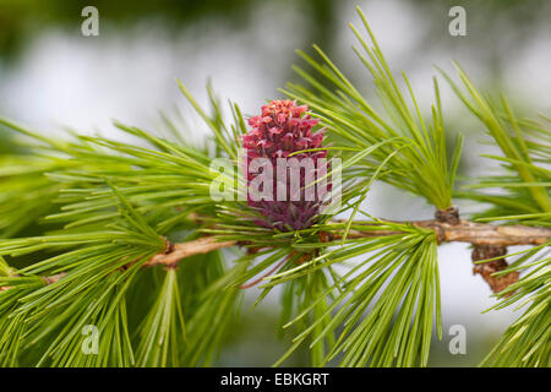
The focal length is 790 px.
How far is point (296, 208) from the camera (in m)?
0.149
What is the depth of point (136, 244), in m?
0.161
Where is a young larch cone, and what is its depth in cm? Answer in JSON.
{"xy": [276, 152], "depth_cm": 14.4}
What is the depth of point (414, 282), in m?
0.151
